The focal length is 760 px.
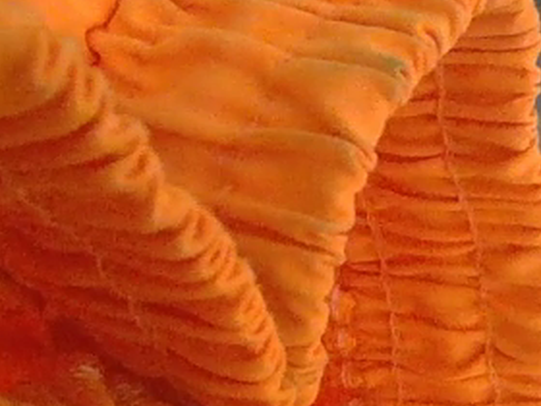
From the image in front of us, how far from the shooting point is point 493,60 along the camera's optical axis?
10.4cm

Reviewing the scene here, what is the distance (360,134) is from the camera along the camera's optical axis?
7.8cm

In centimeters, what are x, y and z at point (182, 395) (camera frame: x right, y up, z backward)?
(-0.9, -1.9, -7.3)

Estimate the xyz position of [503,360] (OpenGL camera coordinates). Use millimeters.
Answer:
(37, -25, -122)

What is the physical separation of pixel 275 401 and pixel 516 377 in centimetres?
6.4

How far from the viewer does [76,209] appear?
0.069 meters

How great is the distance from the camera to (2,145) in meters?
0.065

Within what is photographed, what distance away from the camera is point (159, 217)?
6.6cm

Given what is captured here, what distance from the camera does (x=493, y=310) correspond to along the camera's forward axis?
0.122m

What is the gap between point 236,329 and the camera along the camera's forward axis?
69 millimetres

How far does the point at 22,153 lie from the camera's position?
6.6 cm

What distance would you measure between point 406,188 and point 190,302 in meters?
0.059

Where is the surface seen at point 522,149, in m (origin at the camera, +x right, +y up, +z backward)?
(0.036, 0.008, -0.110)

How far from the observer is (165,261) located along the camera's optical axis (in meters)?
0.068
